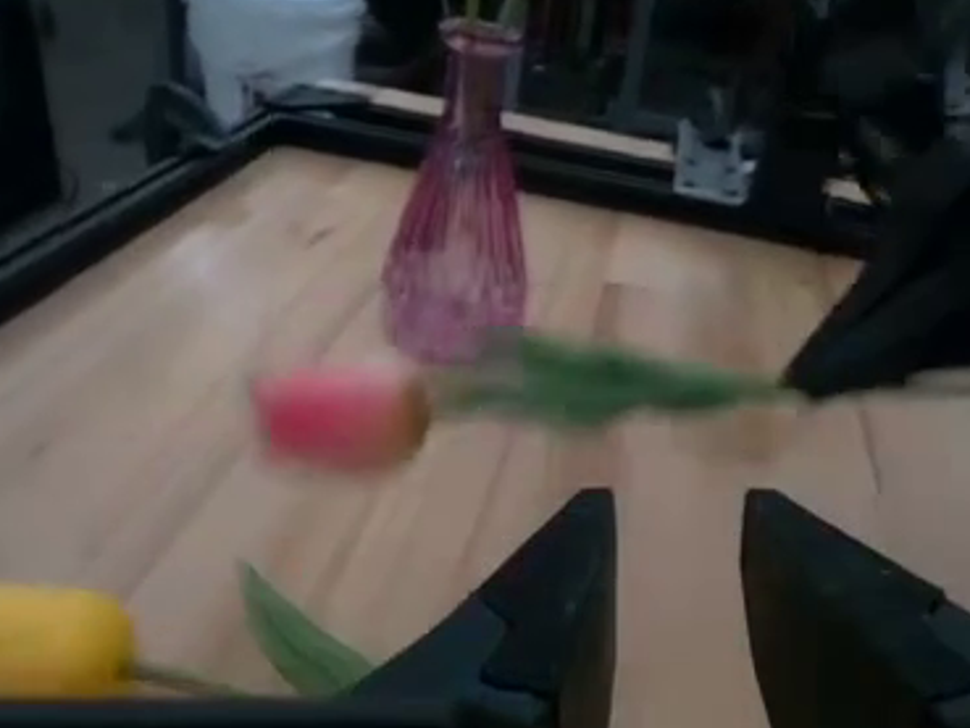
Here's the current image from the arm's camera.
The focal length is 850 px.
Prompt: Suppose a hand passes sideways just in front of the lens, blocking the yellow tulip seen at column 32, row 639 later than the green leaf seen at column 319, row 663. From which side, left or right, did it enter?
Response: right

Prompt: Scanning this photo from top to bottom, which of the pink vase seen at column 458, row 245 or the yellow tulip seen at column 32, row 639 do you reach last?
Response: the yellow tulip

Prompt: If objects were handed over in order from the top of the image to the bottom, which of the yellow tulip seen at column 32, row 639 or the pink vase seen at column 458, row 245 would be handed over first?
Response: the pink vase

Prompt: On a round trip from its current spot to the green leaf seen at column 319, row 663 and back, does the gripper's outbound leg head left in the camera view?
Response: yes

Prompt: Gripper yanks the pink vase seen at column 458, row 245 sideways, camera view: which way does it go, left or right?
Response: right

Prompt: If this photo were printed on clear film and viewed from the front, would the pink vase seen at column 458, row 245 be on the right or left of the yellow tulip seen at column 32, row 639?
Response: right

